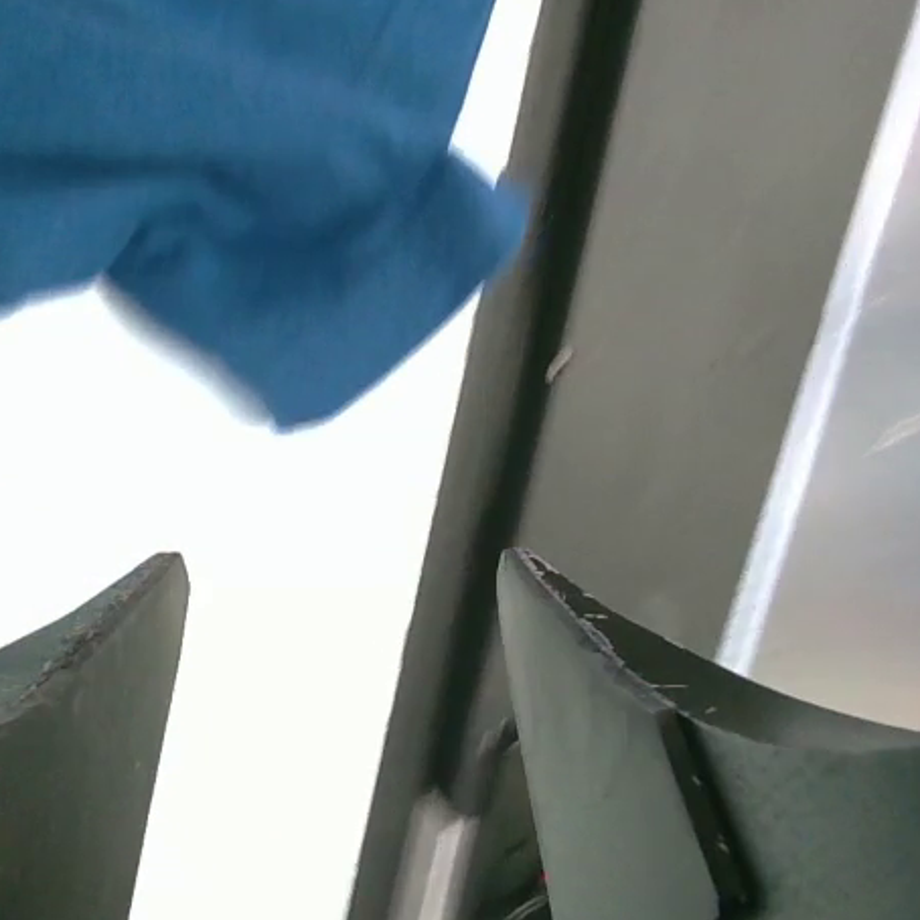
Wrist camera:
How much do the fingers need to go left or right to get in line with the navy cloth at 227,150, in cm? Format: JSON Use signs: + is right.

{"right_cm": -2.6}

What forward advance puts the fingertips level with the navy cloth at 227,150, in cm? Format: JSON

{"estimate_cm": 9.6}

